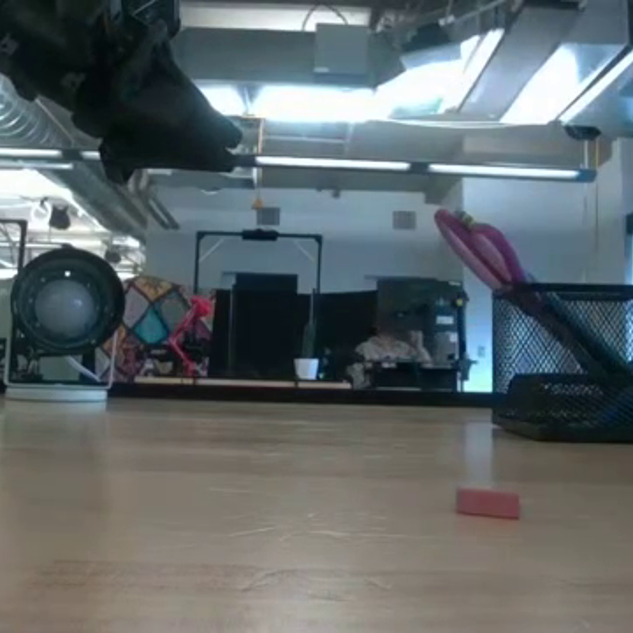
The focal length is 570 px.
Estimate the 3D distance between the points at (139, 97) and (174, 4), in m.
0.100
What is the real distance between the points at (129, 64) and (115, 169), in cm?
11.0
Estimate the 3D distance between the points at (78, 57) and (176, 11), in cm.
12.8
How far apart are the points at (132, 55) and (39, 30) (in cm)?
6.4
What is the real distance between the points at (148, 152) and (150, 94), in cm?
5.0
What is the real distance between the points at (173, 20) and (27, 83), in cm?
11.0
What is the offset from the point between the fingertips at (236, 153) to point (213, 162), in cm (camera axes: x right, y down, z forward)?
-1.7, 0.3, 1.1
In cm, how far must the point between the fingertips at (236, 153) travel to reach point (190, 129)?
3.9
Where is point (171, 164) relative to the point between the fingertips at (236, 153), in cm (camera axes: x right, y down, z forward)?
-4.6, 0.3, 1.3
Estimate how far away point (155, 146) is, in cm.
38.9
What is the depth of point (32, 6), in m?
0.340
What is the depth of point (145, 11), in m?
0.370
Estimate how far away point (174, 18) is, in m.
0.402
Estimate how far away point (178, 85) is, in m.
0.348
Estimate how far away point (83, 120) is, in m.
0.369
